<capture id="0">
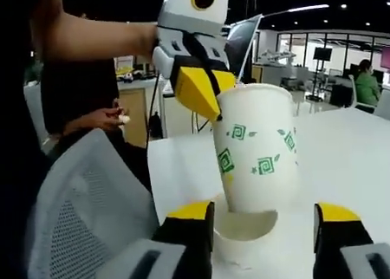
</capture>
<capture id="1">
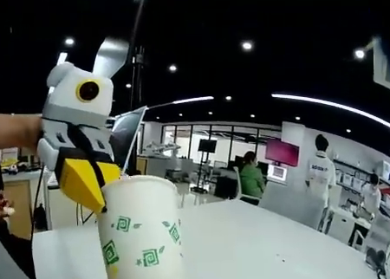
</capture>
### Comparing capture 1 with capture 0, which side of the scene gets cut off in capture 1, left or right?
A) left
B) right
A)

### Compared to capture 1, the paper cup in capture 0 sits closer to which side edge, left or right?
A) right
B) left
A)

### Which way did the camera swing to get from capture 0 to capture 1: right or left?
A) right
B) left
A)

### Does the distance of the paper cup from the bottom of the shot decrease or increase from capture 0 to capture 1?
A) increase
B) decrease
B)

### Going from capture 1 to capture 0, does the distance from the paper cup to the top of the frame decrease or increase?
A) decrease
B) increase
A)

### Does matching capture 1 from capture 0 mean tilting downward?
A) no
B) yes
A)

